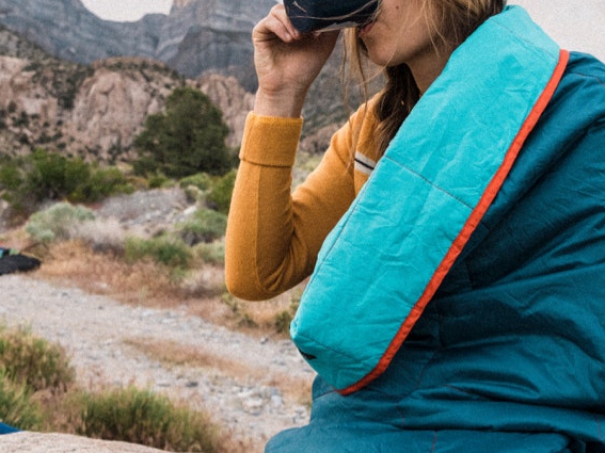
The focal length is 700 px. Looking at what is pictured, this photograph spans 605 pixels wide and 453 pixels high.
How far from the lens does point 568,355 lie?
111 centimetres

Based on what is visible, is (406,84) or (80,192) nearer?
(406,84)

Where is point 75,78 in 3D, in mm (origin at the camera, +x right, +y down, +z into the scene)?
(-24775, -16254, 79825)

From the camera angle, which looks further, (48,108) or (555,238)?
(48,108)

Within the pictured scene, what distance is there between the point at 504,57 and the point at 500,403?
576 millimetres

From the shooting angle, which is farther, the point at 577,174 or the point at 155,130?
the point at 155,130

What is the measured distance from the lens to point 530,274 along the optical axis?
1.13 m

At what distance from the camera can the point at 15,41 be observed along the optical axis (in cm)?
8046

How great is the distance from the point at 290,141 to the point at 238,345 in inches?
256

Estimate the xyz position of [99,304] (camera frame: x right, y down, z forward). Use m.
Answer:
(-2.69, 1.05, 9.56)

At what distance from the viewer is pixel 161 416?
445cm

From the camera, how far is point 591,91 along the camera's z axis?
3.73 ft

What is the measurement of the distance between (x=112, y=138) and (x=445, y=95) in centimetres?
7892

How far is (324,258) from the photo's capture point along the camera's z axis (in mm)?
1113

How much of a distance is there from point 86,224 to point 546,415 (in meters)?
13.0

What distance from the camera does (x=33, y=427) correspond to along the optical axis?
13.7ft

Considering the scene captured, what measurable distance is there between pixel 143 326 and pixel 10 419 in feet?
14.2

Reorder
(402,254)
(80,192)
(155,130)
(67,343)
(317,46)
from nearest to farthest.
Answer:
(402,254), (317,46), (67,343), (80,192), (155,130)

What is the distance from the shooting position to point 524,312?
112 cm

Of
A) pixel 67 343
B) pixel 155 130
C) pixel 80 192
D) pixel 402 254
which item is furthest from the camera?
pixel 155 130

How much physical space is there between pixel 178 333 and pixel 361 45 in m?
7.15

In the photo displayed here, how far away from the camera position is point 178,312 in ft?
30.5

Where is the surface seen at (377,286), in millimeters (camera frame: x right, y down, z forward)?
(115, 91, 1052)
